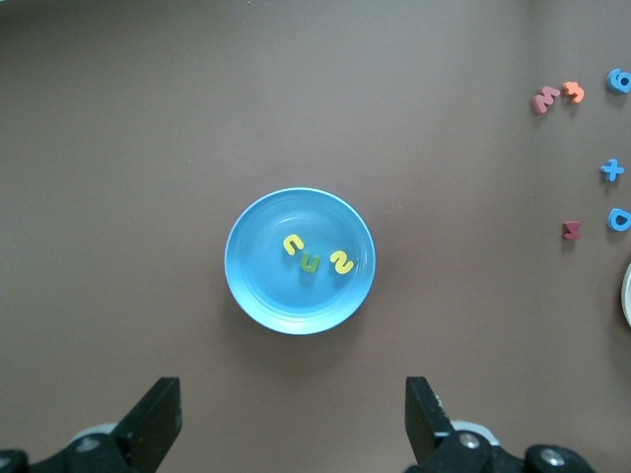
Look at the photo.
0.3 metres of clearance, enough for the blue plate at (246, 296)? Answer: Yes
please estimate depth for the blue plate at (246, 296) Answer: It's roughly 51.1 centimetres from the lens.
